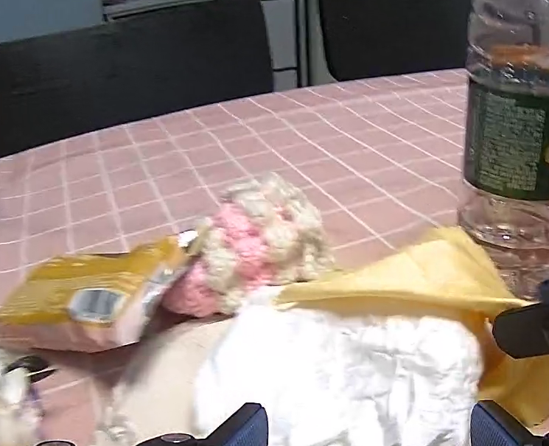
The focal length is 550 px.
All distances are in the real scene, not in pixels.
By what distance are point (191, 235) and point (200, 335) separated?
0.174 feet

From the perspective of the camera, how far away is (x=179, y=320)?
29.2 centimetres

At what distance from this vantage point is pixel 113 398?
24.5cm

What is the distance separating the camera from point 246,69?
739 millimetres

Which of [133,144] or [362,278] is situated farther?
[133,144]

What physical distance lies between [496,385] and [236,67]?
618mm

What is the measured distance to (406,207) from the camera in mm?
388

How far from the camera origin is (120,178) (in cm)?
48.7

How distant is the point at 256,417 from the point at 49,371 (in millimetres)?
151

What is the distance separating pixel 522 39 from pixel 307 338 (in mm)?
163

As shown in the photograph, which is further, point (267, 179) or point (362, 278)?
point (267, 179)

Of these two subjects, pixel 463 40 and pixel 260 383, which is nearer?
pixel 260 383

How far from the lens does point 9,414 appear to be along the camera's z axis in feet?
0.64

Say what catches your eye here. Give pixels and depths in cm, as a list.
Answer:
- crumpled white cloth (359, 373): 20.2 cm

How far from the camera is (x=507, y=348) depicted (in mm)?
173

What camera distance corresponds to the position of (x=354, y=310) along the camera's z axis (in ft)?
0.74

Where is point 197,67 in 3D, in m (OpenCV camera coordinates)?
(-0.107, -0.208, 0.717)

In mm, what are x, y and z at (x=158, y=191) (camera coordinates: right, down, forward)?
(-98, -27, 456)
